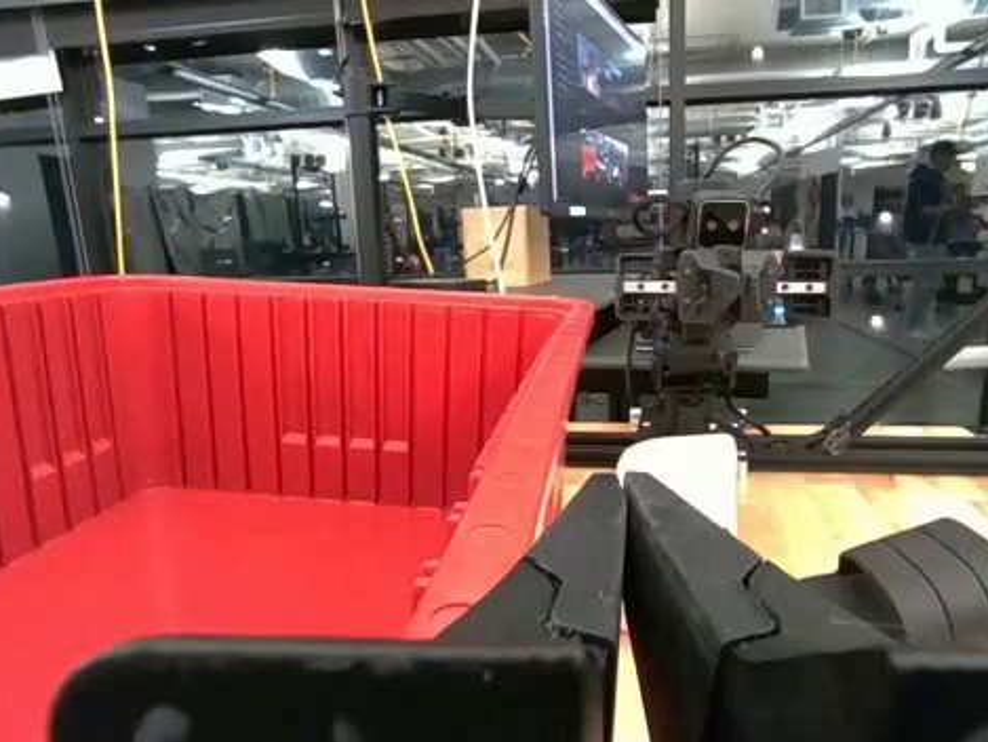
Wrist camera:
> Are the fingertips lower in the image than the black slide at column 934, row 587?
no
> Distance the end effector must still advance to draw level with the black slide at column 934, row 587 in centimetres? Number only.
23.0
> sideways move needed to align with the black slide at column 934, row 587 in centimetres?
right by 20.4
